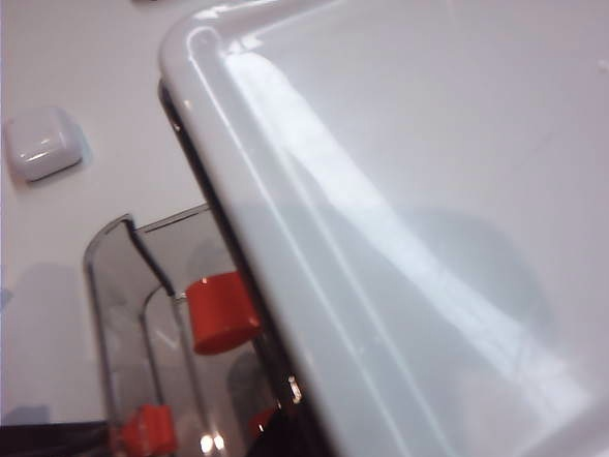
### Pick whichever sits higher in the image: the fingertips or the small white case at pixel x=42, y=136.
the small white case at pixel x=42, y=136

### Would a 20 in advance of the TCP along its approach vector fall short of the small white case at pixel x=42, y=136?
nope

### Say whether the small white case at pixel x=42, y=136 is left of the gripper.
yep

